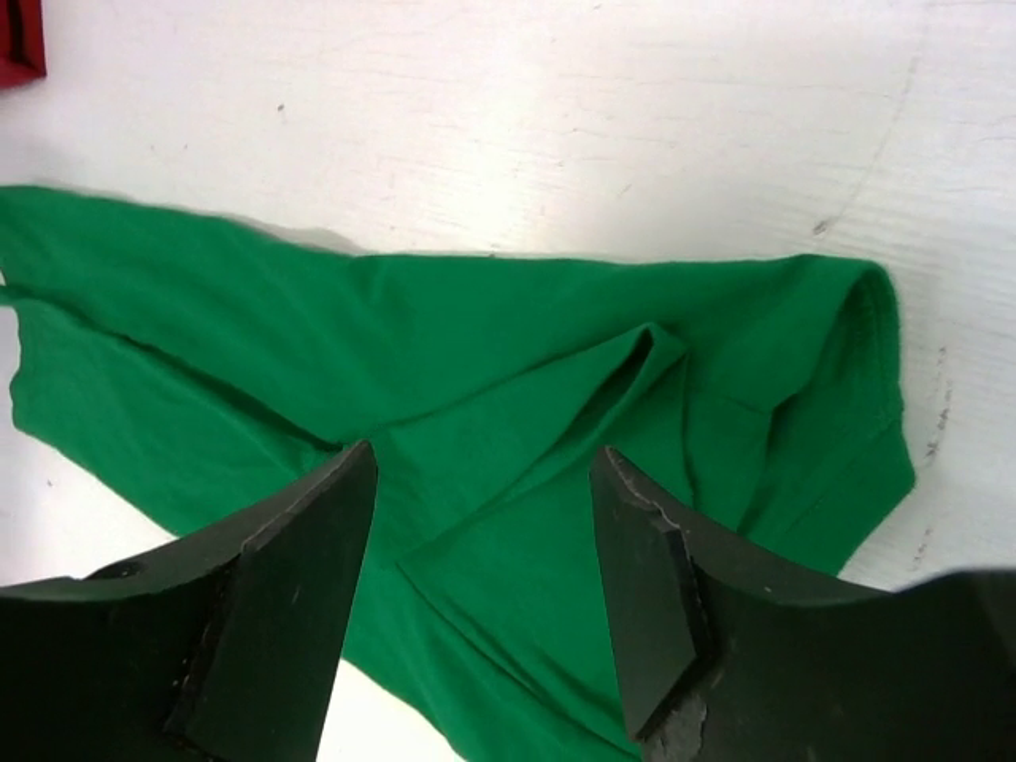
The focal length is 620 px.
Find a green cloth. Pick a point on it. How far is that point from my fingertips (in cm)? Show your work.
Where the fingertips would meet: pixel (482, 459), depth: about 14.9 cm
Green cloth: pixel (207, 356), depth: about 36.3 cm
Forward = object depth - fingertip depth = 36.3 - 14.9 = 21.4 cm
Right of the fingertips: about -17.1 cm
Down from the fingertips: about -3.7 cm
Straight-line distance = sqrt(forward^2 + right^2 + down^2) = sqrt(21.4^2 + (-17.1)^2 + (-3.7)^2) = 27.6 cm
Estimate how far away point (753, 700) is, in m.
0.060
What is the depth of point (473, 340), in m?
0.256
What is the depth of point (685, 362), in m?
0.206
